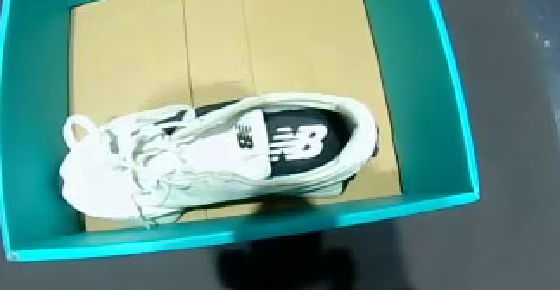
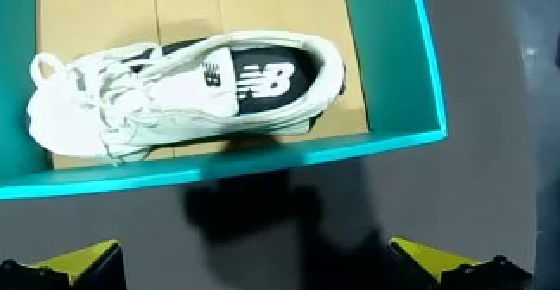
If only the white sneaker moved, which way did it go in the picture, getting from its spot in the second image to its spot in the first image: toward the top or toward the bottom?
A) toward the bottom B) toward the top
A)
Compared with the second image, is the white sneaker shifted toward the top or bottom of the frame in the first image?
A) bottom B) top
A)
